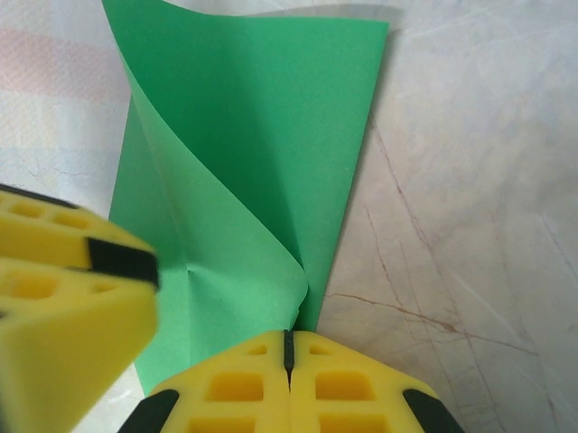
The gap from the gripper tips to the green sheet at pixel <249, 107> is around 0.064m.
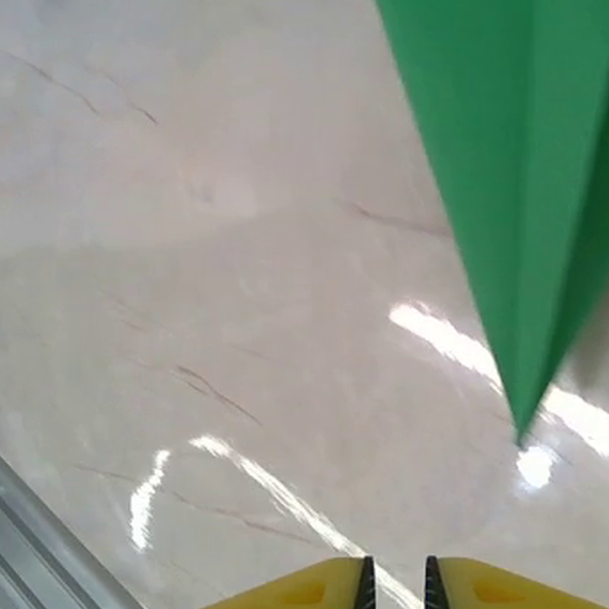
The gap from the gripper tips to the green paper at pixel <561, 27> is around 0.089m.
